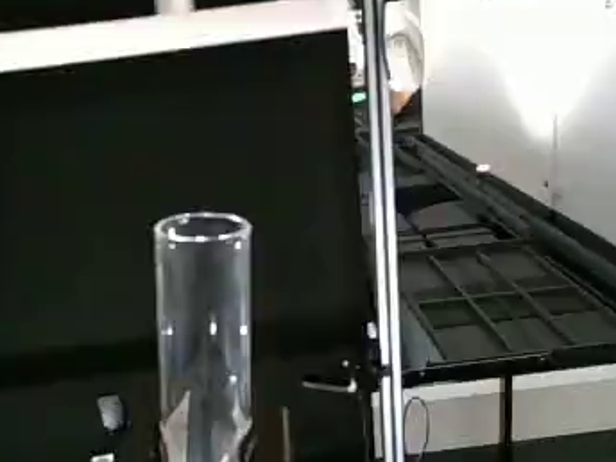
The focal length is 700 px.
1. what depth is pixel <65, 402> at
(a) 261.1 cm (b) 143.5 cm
b
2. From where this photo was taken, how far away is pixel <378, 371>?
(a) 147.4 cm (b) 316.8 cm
a
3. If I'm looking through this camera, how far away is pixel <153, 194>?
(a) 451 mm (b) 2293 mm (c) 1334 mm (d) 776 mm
c
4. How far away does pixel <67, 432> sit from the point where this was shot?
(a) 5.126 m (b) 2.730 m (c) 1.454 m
c
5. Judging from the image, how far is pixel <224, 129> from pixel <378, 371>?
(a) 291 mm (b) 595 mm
b
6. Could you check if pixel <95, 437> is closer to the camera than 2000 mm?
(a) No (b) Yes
b
